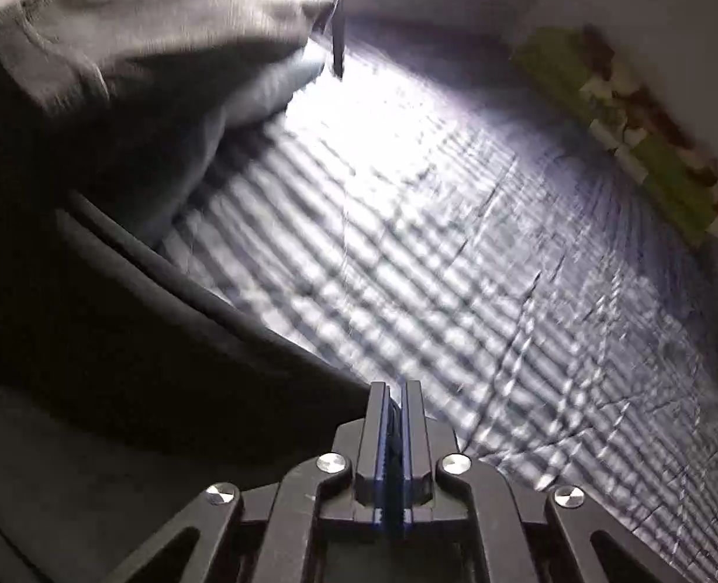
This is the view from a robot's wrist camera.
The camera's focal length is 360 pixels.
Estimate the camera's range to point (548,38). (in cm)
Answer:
83.9 centimetres
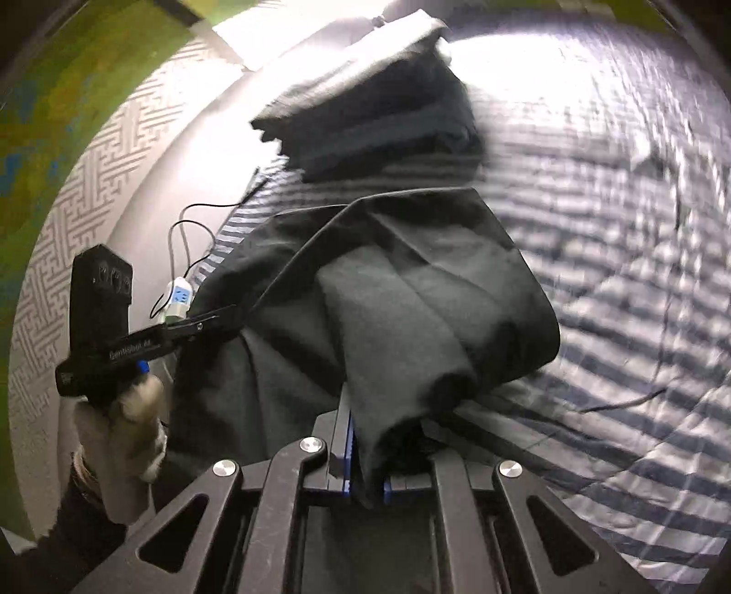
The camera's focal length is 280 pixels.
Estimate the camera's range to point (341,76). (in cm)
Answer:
24.0 centimetres
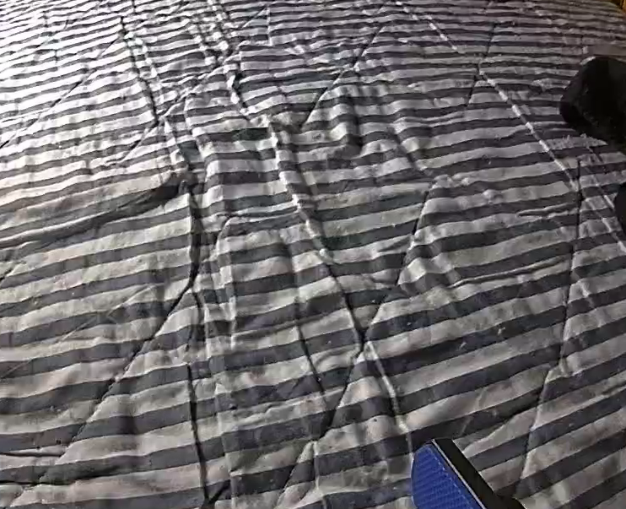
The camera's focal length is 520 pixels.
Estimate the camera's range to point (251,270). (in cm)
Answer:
28.6 centimetres
